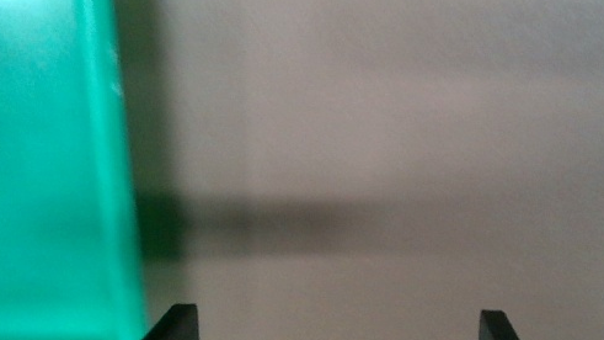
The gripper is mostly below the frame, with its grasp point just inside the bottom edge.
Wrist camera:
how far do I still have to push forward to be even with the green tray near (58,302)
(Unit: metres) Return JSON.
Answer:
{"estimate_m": 0.068}
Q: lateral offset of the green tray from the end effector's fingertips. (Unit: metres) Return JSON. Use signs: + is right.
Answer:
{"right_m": -0.143}
